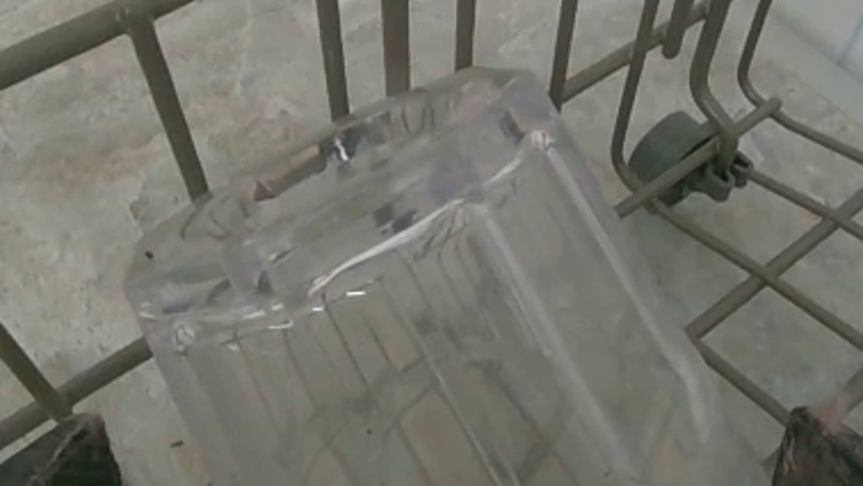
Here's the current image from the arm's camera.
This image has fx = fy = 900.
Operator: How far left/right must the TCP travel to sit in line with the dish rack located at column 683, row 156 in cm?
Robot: 7.3 centimetres right
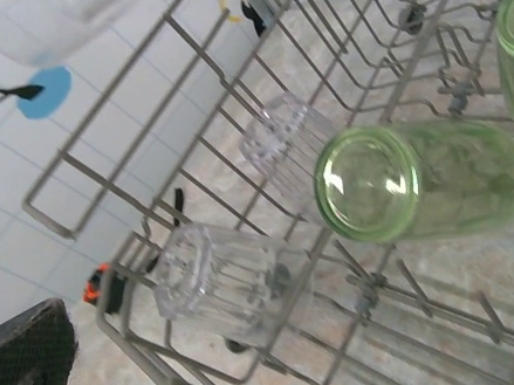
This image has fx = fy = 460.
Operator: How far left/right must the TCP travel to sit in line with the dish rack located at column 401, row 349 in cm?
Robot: 8.1 centimetres right
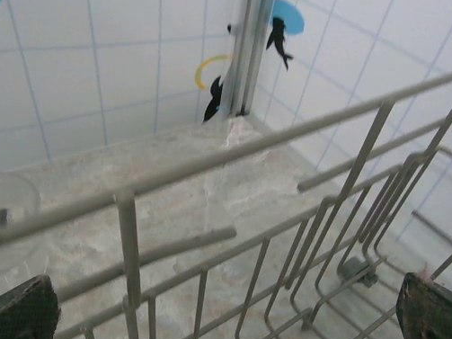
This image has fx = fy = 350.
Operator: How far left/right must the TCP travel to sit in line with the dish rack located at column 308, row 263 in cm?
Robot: 6.5 centimetres right
